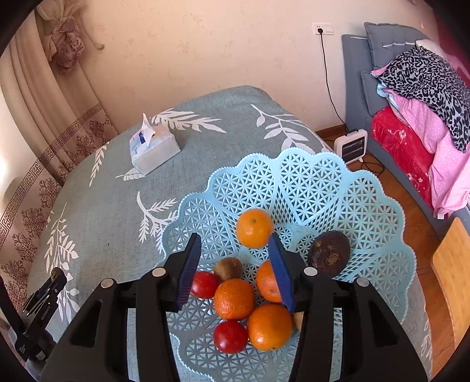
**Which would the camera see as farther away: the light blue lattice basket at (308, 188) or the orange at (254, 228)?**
It's the light blue lattice basket.

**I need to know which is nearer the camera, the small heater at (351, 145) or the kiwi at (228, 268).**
The kiwi is in front.

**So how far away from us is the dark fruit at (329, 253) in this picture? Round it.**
Close to 13 cm.

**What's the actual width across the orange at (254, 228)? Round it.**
3 cm or so.

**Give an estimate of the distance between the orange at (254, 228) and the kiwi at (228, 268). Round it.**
I'd say 5 cm.

